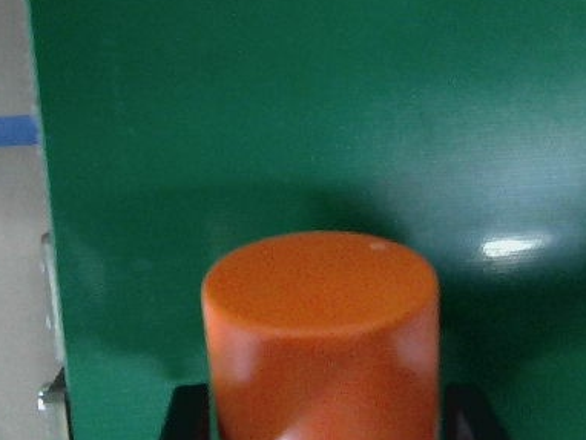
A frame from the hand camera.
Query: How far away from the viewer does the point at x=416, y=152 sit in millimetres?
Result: 166 mm
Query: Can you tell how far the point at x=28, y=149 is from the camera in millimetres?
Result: 238 mm
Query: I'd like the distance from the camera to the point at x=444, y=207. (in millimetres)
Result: 170 mm
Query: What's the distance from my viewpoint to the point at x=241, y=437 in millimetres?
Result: 146 mm
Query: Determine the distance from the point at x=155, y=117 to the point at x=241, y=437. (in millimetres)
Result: 72 mm
